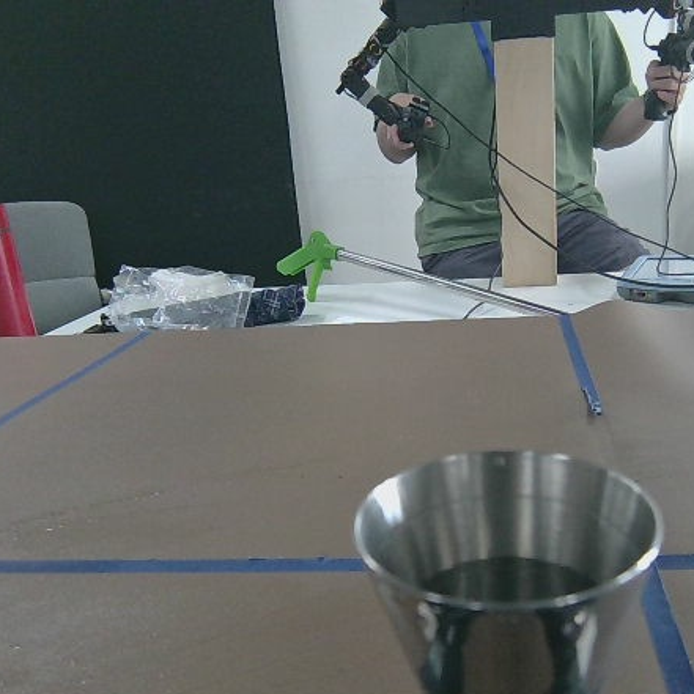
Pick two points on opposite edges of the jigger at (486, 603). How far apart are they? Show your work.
Real span ≈ 4.0 cm
Edge pixels: (383, 603), (636, 603)
Apparent span = 636 - 383 = 253 px
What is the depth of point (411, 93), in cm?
153.6
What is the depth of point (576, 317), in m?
0.656
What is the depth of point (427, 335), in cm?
63.9
